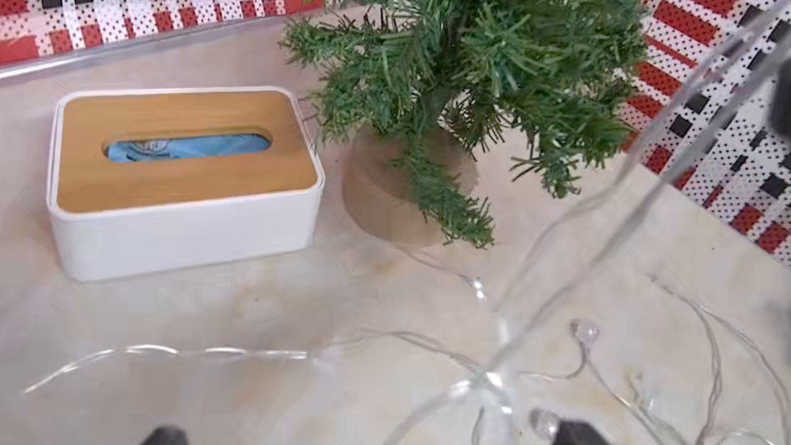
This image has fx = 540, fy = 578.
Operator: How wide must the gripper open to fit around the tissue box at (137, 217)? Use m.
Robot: 0.180 metres
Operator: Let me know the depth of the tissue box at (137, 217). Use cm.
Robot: 34.4 centimetres
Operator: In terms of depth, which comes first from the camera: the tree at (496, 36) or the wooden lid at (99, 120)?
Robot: The tree
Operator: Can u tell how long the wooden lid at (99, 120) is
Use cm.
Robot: 16.9 centimetres
